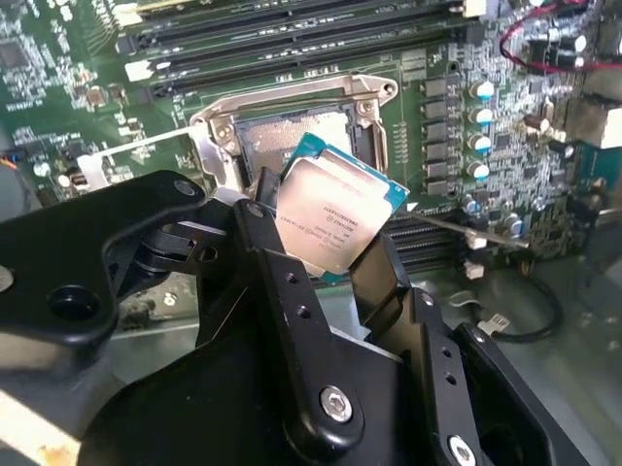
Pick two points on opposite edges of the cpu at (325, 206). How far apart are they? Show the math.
True size ≈ 4.1 cm
Endpoints: (282, 180), (374, 237)
Apparent size = √((374 - 282)² + (237 - 180)²) = 108 px
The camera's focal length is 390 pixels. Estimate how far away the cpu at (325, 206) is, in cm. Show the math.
Distance from the camera = focal length · true size / apparent size = 390 · 4.1 / 108 = 14.8 cm
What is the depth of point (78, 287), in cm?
6.2
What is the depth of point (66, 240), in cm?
6.9
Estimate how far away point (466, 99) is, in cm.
18.9
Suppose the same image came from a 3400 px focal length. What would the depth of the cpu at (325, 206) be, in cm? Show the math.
Distance from the camera = focal length · true size / apparent size = 3400 · 4.1 / 108 = 129.1 cm
